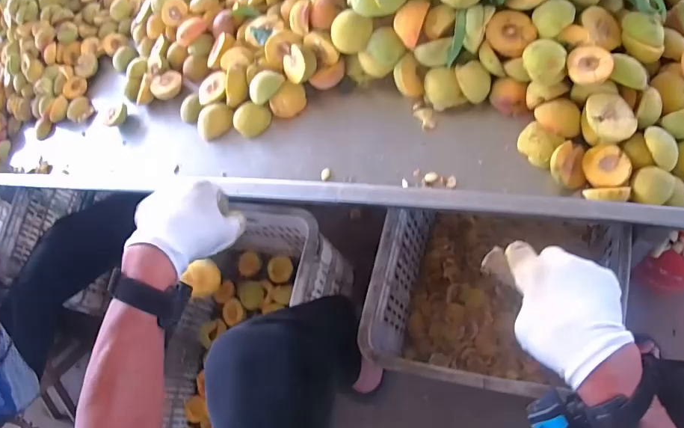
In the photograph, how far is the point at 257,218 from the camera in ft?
2.55

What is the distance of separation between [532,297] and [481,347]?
41.8 cm

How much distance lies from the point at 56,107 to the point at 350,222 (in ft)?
2.30

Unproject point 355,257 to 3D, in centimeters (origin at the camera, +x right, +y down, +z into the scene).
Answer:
(2.9, 9.4, 98.3)

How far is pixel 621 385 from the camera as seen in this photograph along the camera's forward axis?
0.26 metres

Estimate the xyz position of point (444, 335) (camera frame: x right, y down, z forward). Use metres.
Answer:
(0.172, 0.205, 0.747)

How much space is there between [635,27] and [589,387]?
0.43 m

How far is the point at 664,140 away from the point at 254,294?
0.79 metres

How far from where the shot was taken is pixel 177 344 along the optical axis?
89.0cm

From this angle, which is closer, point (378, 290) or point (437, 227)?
point (378, 290)

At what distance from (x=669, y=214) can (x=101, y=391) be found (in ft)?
1.80

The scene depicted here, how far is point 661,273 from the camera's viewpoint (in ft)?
1.98

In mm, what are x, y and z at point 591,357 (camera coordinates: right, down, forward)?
(174, 101, 277)

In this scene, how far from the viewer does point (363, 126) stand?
2.007ft

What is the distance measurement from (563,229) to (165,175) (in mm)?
722

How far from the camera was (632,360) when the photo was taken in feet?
0.88

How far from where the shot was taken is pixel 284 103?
0.64 m

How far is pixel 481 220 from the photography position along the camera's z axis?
0.86 m

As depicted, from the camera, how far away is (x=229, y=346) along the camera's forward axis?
44.8 centimetres
